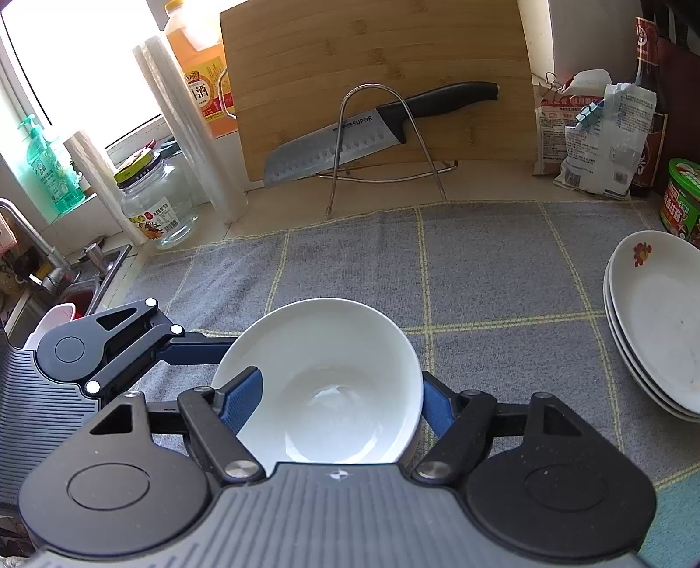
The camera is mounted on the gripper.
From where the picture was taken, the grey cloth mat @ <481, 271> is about 27.5 centimetres away.
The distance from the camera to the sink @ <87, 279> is 52.3 centimetres.
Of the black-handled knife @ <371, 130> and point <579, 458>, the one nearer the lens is point <579, 458>.
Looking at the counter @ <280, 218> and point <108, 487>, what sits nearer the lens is point <108, 487>.
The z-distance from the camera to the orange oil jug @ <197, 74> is 34.5 centimetres.
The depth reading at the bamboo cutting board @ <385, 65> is 27.5 centimetres.
